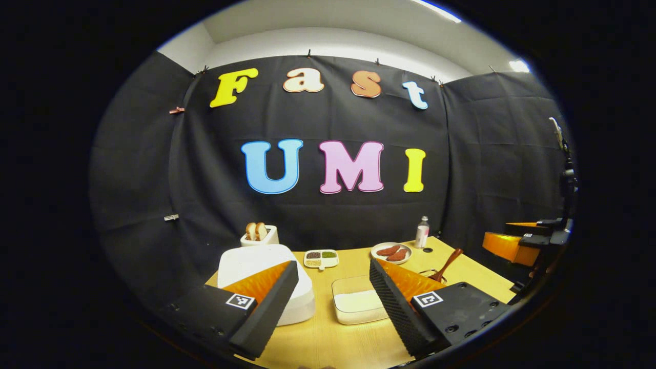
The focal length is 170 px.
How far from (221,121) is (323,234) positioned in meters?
0.958

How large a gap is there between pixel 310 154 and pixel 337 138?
17.3 centimetres

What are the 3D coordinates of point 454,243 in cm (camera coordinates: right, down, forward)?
(77.4, 39.1, 73.8)

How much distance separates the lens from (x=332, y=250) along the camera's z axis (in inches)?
30.67

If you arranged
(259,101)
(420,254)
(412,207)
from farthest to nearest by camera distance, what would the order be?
(412,207), (259,101), (420,254)

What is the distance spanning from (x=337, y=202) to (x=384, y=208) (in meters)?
0.270

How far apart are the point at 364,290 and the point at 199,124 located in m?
1.269

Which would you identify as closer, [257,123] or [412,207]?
[257,123]

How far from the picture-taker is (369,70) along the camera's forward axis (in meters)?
0.818

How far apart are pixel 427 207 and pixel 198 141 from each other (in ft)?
4.900

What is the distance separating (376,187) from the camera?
87.2cm

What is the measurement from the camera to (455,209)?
2.583 feet

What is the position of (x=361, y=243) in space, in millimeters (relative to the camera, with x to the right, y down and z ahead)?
(183, 364, 883)

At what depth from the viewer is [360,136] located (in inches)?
33.12

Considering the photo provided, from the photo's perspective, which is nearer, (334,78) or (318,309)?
(318,309)

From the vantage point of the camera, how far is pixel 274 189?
2.696 ft

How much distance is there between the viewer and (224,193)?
774 millimetres

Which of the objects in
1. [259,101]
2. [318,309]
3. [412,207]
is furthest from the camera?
[412,207]

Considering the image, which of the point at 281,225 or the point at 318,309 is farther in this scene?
the point at 281,225

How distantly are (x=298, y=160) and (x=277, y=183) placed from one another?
17.3 cm

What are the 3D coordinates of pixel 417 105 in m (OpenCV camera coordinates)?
(0.601, -0.637, 0.858)

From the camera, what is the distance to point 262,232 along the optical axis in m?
0.670

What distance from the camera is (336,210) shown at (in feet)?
2.839
